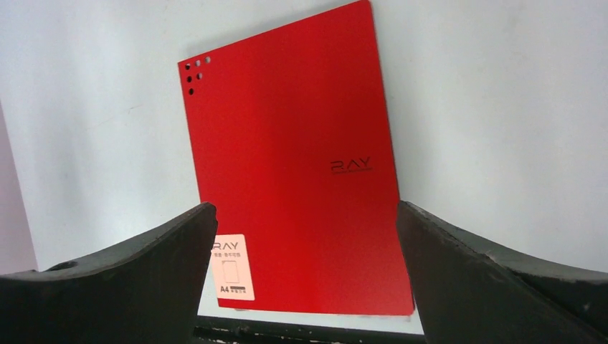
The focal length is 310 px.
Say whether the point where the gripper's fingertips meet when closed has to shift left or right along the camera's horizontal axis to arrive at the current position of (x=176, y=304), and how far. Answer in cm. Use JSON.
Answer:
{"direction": "left", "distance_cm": 4.4}

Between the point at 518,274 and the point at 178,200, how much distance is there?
0.42 metres

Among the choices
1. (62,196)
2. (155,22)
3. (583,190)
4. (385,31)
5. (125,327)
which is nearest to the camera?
(125,327)

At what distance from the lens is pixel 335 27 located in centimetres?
29.6

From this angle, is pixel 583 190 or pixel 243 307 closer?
pixel 583 190

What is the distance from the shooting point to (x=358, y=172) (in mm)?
300

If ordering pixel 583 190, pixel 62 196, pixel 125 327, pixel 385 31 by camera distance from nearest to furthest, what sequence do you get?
pixel 125 327
pixel 583 190
pixel 385 31
pixel 62 196

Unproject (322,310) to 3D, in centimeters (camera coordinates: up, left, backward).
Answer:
(-14.8, -1.7, -33.1)

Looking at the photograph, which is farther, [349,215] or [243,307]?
[243,307]

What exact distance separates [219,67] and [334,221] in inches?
8.55

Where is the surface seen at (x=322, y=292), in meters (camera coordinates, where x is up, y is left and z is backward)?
(-0.127, -0.017, -0.328)

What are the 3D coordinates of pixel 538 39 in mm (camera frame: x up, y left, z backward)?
(104, -180, -237)

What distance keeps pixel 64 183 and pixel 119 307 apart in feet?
2.00

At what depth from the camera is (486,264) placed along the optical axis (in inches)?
2.96

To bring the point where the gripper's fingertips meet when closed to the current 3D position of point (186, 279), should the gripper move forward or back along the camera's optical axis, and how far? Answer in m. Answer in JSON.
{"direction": "back", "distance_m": 0.037}

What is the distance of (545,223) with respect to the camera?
0.813 feet

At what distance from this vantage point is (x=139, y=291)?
0.08 meters

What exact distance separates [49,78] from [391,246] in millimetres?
620

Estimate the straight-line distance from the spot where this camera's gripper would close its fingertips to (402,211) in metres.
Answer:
0.04

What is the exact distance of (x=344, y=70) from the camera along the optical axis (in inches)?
11.66

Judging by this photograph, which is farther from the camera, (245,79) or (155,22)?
(155,22)

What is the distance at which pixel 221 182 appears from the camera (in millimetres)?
366

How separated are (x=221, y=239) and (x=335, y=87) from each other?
0.730 feet

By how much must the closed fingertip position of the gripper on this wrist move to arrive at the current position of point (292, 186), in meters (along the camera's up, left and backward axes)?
(0.003, 0.014, -0.179)

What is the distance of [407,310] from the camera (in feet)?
0.98

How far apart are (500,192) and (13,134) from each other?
32.23 inches

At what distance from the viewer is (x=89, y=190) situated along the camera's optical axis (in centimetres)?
51.3
